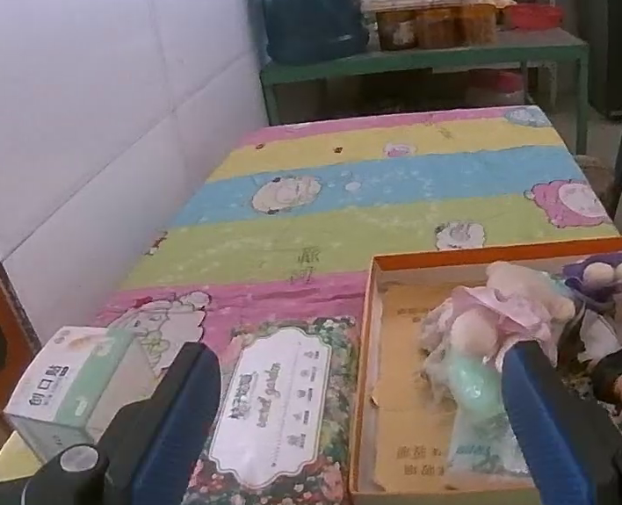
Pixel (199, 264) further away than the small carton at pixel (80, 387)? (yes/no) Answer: Yes
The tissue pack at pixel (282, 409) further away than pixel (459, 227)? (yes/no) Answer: No
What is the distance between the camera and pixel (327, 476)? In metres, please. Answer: 0.252 m, roughly.
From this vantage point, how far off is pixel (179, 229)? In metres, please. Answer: The depth is 0.639 m.
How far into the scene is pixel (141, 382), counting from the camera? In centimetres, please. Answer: 36.3 cm from the camera.
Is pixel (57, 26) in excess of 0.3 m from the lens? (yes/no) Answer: Yes
